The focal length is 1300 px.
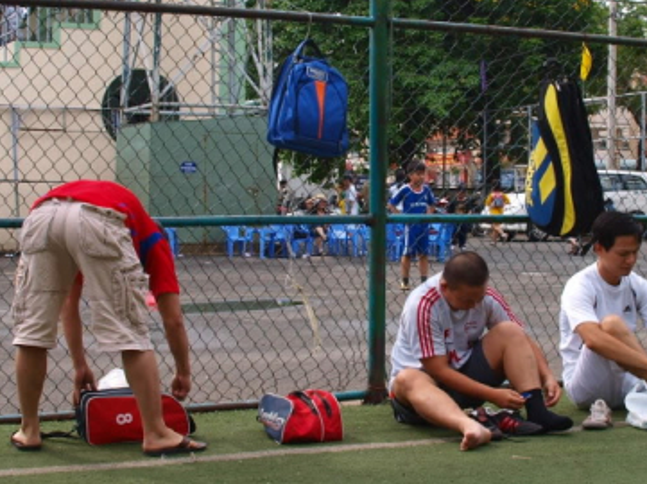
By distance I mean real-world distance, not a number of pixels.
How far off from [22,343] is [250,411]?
1460 mm

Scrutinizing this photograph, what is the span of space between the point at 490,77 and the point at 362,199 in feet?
3.28

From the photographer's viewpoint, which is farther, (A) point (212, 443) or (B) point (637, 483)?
(A) point (212, 443)

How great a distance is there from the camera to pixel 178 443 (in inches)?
206

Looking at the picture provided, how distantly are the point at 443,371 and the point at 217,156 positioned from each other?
10.7 feet

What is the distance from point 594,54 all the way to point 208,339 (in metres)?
3.62

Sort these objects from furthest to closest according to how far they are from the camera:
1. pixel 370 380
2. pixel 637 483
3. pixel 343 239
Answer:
pixel 343 239, pixel 370 380, pixel 637 483

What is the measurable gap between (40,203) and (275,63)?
2.93 m

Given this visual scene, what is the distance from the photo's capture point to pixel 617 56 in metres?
8.81

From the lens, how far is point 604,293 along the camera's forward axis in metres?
6.11

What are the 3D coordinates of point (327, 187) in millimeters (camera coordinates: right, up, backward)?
(23, 325, -7729)

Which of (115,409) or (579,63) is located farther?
(579,63)

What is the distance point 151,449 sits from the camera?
17.1ft

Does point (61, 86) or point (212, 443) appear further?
point (61, 86)

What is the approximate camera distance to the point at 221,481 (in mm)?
4769

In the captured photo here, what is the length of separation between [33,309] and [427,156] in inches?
102

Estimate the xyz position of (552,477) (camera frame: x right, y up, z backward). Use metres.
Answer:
(0.84, -0.86, -4.72)

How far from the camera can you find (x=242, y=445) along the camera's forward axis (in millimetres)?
5483

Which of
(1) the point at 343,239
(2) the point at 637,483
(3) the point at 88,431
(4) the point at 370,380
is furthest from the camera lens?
(1) the point at 343,239

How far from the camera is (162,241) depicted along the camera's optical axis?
528 centimetres

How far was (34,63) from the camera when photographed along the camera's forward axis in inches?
311

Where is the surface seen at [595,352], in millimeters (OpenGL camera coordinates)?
(1251, -506, -5910)

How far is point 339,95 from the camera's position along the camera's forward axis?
20.3 ft
